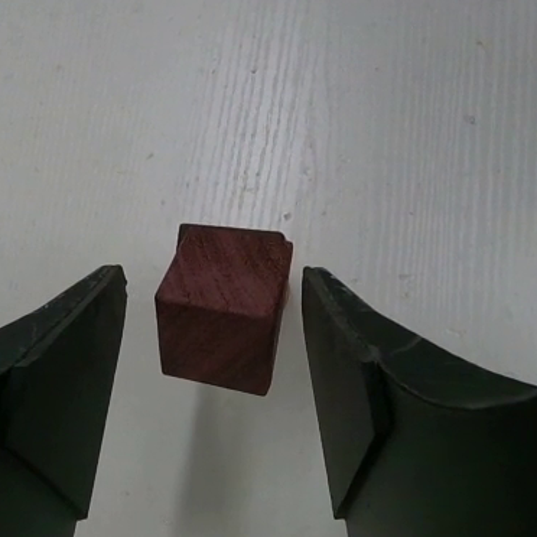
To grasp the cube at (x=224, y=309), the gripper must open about 3 cm.
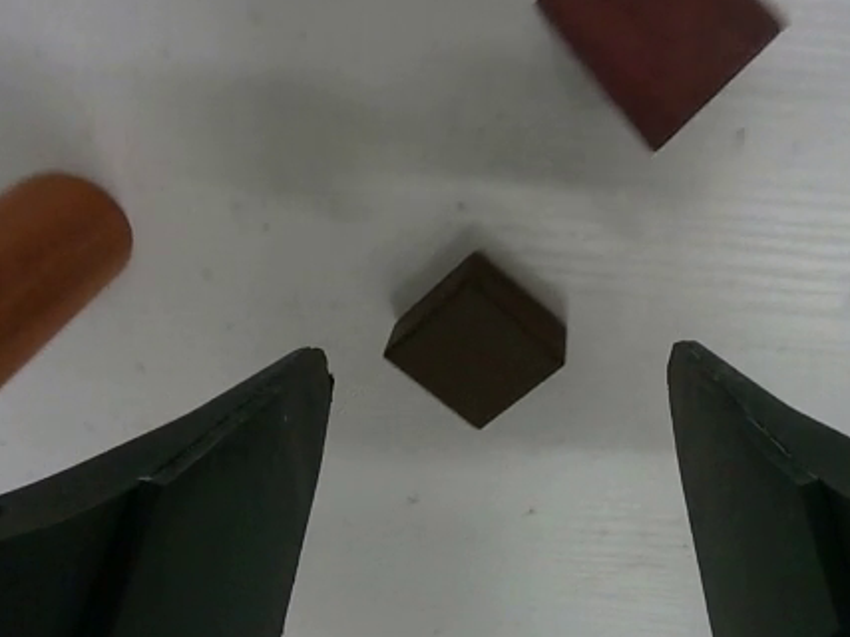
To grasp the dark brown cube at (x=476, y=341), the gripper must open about 3 cm.
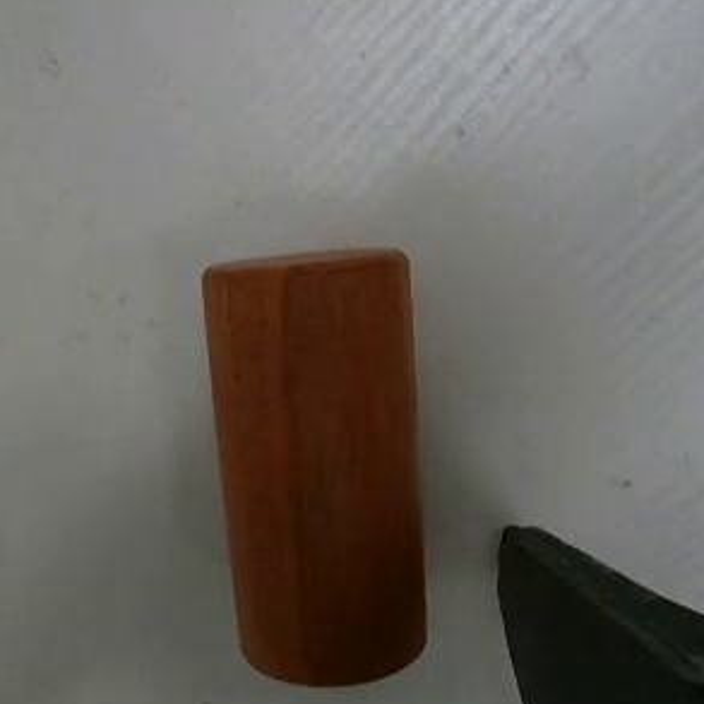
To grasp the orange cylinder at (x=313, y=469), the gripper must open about 3 cm.
